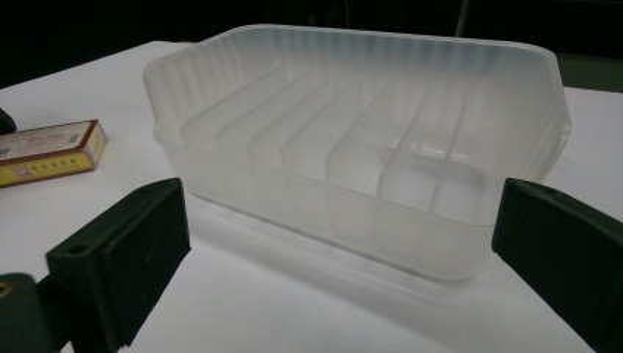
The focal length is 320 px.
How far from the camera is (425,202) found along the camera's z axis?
22.4 centimetres

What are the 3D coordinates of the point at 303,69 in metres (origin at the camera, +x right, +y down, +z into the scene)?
(-0.004, -0.094, 0.279)

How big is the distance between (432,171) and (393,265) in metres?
0.098

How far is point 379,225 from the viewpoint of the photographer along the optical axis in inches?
6.24

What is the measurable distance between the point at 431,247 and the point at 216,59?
213 millimetres

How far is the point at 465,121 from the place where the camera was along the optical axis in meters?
0.238

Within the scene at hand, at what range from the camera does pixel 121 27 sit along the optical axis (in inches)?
44.20

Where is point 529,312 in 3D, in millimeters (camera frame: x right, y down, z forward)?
(112, 68, 158)

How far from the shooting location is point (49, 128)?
0.961ft

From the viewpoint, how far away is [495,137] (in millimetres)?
229

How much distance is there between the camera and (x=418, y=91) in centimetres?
24.4

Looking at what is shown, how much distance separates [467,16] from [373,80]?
1514mm

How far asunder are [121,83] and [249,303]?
41.1 centimetres

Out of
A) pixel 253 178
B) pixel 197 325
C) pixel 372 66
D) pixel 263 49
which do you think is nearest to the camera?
pixel 197 325

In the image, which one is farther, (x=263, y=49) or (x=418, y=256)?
(x=263, y=49)

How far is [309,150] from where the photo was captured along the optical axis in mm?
198

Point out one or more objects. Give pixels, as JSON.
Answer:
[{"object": "translucent bin", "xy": [368, 147]}]
